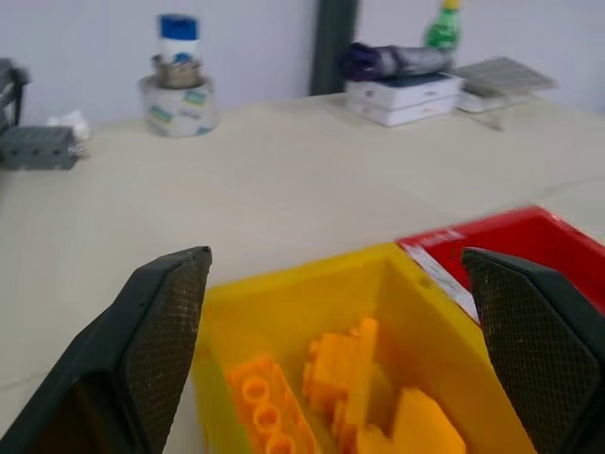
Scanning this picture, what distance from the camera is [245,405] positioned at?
0.592 feet

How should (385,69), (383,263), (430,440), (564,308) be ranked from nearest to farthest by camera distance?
(564,308), (430,440), (383,263), (385,69)

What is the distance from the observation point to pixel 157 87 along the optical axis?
1.488 ft

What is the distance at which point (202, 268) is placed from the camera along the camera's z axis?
0.097m

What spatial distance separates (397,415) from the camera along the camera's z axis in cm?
17.5

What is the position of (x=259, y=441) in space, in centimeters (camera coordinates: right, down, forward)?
(-1.9, 9.6, 16.9)

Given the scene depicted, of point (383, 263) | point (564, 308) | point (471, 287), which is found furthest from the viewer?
point (383, 263)

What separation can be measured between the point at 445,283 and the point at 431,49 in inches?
21.56

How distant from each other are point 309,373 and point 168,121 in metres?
0.381

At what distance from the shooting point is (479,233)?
0.752 ft

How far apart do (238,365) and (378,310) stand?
0.083 metres

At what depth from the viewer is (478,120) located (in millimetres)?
615

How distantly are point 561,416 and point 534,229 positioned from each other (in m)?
0.219

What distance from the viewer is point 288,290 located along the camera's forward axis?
0.601ft

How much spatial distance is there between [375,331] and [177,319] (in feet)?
0.511

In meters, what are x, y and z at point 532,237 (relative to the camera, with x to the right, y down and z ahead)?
(0.156, 0.005, 0.251)

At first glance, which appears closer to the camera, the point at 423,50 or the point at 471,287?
the point at 471,287

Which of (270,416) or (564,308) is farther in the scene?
(270,416)

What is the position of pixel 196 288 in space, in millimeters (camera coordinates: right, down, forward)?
(-26, 14, 90)

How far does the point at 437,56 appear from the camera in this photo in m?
0.612

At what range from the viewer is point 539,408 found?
0.069 metres

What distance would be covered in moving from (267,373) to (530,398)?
145 mm

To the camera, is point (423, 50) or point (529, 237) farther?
point (423, 50)
